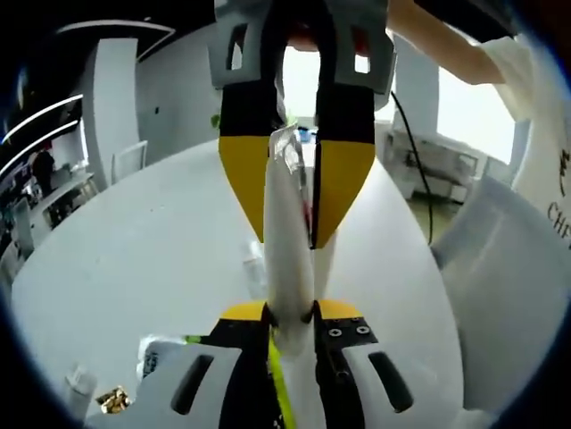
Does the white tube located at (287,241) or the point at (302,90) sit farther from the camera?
the point at (302,90)
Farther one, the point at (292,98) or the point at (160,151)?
the point at (160,151)
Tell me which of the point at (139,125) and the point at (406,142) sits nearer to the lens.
the point at (406,142)
